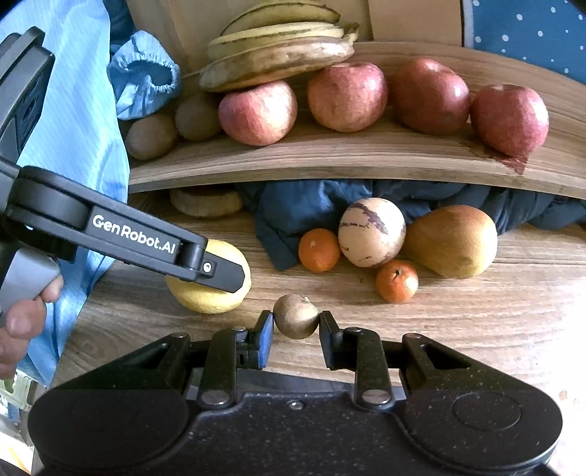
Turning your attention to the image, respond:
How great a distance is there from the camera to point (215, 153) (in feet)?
0.76

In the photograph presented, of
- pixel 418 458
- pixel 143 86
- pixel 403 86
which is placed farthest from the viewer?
pixel 143 86

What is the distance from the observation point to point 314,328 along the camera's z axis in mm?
135

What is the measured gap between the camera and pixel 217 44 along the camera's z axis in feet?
0.58

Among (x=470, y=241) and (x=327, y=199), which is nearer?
(x=470, y=241)

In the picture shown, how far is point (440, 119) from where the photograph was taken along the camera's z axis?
166mm

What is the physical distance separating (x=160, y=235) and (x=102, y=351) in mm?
191

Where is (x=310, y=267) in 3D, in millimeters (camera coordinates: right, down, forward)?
(9, 12, 202)

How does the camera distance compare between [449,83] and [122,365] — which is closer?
[122,365]

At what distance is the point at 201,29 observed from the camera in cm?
20.7

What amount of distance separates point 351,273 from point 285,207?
0.236 ft

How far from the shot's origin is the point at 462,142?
17.6 cm

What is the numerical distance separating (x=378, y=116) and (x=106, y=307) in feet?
1.02

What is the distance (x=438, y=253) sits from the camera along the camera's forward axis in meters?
0.16

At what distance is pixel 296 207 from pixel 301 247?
3.1cm

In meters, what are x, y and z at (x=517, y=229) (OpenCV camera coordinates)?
(0.206, -0.020, 0.193)

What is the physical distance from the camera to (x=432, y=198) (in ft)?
0.63

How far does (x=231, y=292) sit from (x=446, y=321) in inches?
5.67

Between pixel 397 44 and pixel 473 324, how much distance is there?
0.24m

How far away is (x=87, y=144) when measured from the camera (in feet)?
0.62

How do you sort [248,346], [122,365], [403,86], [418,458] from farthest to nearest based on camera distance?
[403,86], [248,346], [122,365], [418,458]

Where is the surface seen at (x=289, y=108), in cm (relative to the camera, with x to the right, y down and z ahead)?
(-0.6, -11.2, 19.3)

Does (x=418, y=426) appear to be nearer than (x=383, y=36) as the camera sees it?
Yes
